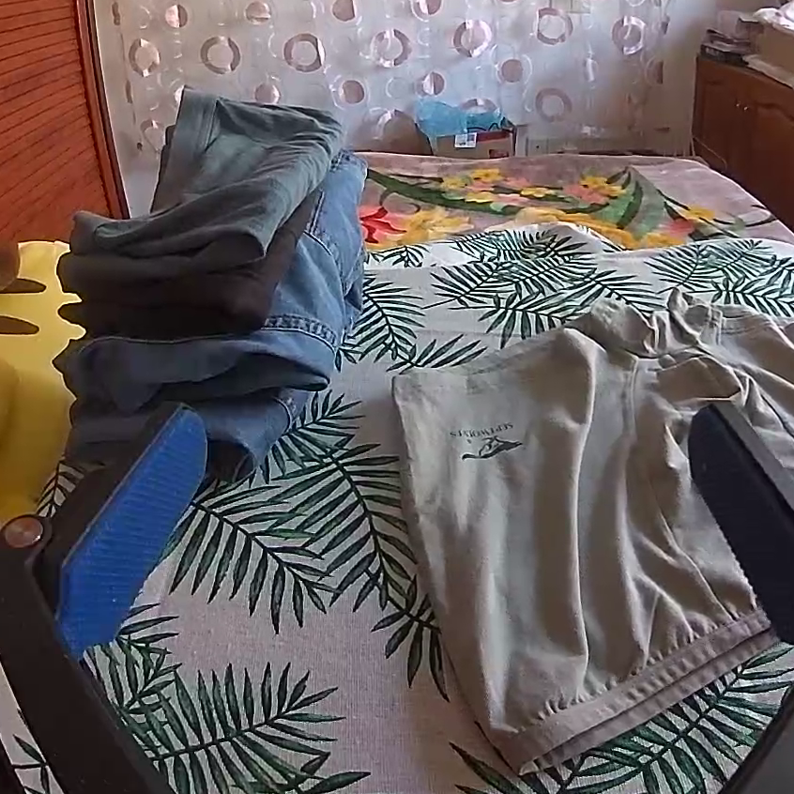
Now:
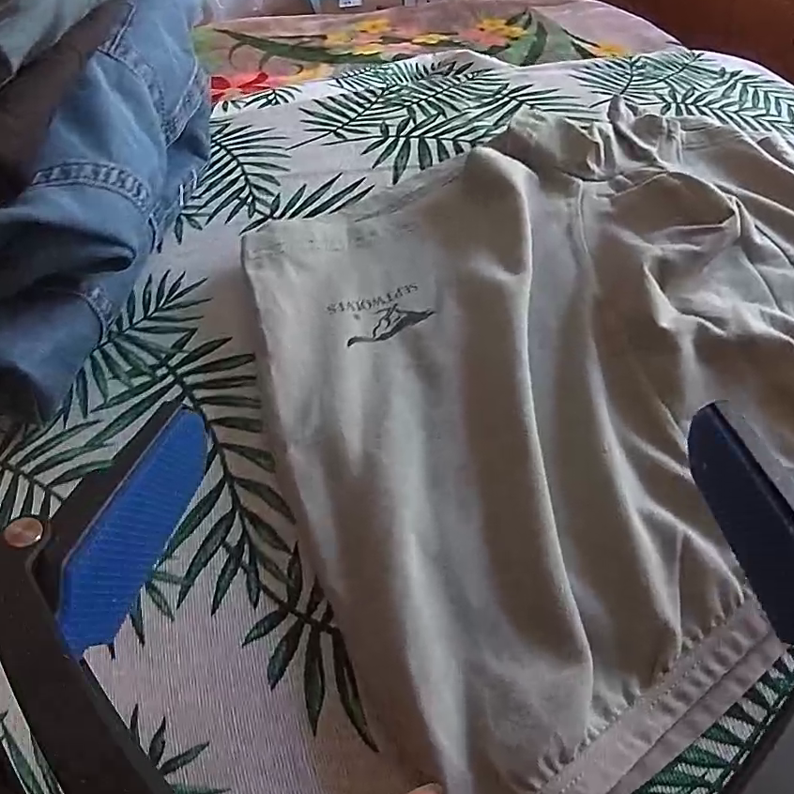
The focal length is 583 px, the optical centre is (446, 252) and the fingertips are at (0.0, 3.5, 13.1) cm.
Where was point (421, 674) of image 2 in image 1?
[486, 655]
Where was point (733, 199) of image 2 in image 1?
[747, 378]
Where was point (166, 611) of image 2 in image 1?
[321, 607]
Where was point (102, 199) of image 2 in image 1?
[313, 344]
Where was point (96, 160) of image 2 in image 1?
[306, 315]
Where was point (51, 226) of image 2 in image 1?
[279, 358]
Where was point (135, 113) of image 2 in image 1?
[328, 282]
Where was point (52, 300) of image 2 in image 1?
[264, 402]
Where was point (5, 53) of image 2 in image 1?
[259, 241]
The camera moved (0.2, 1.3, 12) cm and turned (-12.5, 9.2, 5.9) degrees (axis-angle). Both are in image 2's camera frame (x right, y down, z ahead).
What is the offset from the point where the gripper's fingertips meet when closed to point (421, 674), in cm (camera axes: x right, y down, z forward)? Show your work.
Same point in image 1: (486, 655)
Lens distortion: too large to triangulate
Estimated depth ≈ 12.2 cm
Right of the camera ≈ -0.7 cm
Down from the camera ≈ 10.9 cm
Offset = (right, down, depth) − fingertips = (-0.7, 10.9, 12.2) − (0.0, 3.5, 13.1) = (-0.7, 7.4, -0.9) cm
Between the fingers? no
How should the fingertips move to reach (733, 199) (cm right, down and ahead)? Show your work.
Same point in image 1: (747, 378)
Lens distortion: too large to triangulate
Estimated depth ≈ 27.6 cm
Right of the camera ≈ 14.9 cm
Down from the camera ≈ -2.8 cm
Offset = (right, down, depth) − fingertips = (14.9, -2.8, 27.6) − (0.0, 3.5, 13.1) = (14.9, -6.3, 14.5) cm
Between the fingers? no
